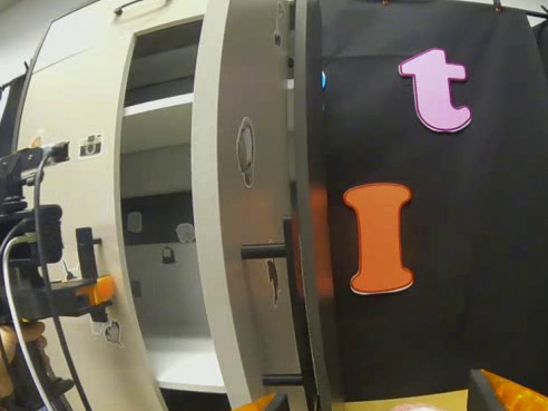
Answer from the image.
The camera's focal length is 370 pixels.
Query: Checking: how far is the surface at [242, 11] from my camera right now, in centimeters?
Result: 22 cm
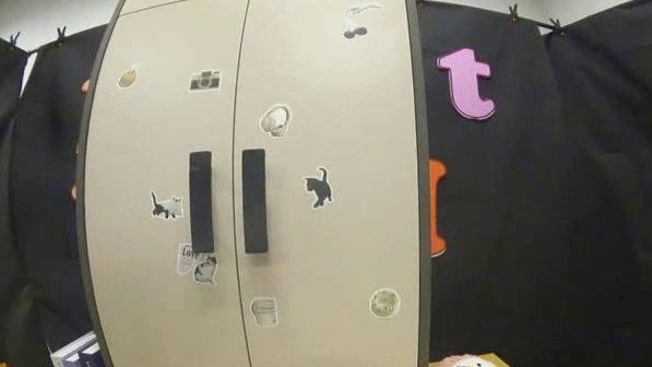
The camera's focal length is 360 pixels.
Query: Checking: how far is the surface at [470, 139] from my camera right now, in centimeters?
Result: 114 cm
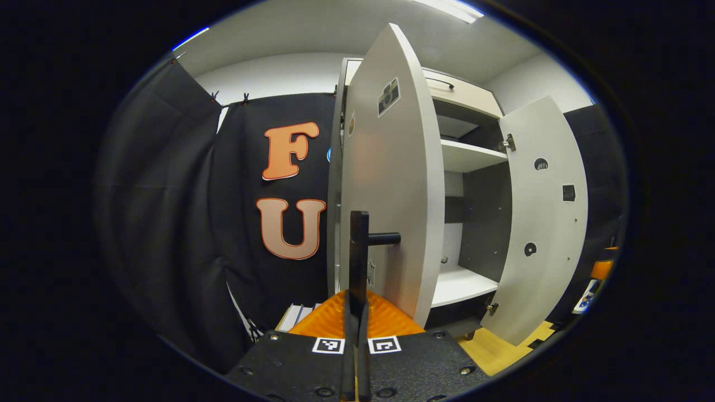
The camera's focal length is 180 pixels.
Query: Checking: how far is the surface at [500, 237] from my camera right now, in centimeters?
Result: 42 cm
